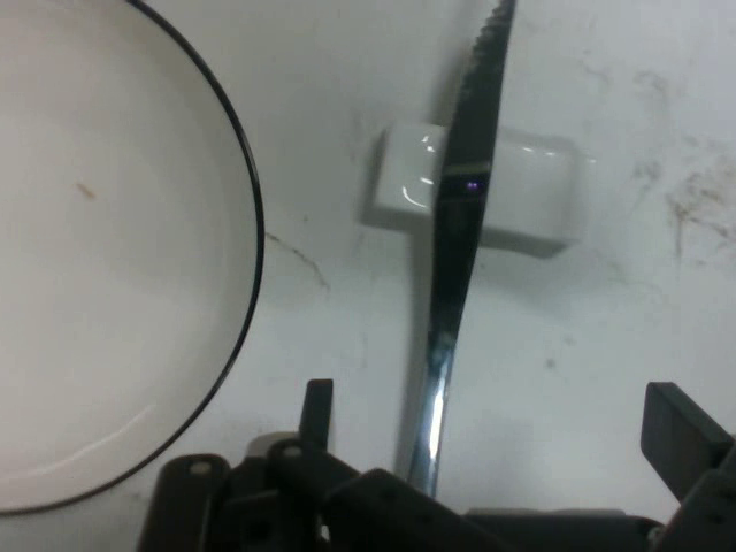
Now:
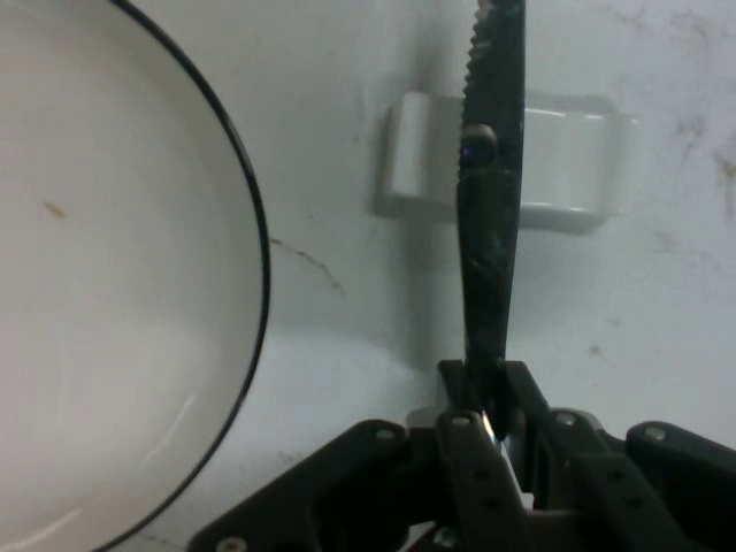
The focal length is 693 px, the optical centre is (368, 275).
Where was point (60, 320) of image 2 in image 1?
[80, 290]
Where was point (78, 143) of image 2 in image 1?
[113, 139]
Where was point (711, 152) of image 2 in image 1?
[663, 195]
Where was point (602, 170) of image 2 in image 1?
[562, 202]
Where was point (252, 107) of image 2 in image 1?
[264, 122]
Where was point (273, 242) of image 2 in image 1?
[270, 237]
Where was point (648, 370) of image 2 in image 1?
[594, 385]
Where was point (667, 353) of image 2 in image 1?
[613, 371]
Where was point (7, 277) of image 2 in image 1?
[39, 249]
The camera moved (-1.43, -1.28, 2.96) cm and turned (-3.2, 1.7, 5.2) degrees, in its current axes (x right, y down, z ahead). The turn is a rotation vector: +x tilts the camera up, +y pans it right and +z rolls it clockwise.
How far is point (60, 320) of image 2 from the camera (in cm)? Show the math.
Match in image 1: (80, 290)
Lens distortion: small
With the camera's turn undone = (80, 290) rotated by (3.2, -1.7, -5.2) degrees = (57, 279)
Parallax in y = 279 - 320 = -41 px
Pixels from centre = 279 - 275 = 4 px
Depth = (focal length * move down - pixels from centre * move ahead) / parallax = (693 * (-1.28) - 4 * 2.96) / (-41) = (-887.04 - 11.84) / (-41) = -898.88 / (-41) = 21.9 cm
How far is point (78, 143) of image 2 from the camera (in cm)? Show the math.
Match in image 1: (113, 139)
Lens distortion: small
With the camera's turn undone = (113, 139) rotated by (3.2, -1.7, -5.2) degrees = (73, 122)
Parallax in y = 122 - 143 = -21 px
Pixels from centre = 122 - 275 = -153 px
Depth = (focal length * move down - pixels from centre * move ahead) / parallax = (693 * (-1.28) - (-153) * 2.96) / (-21) = (-887.04 - (-452.88)) / (-21) = -434.16 / (-21) = 20.7 cm
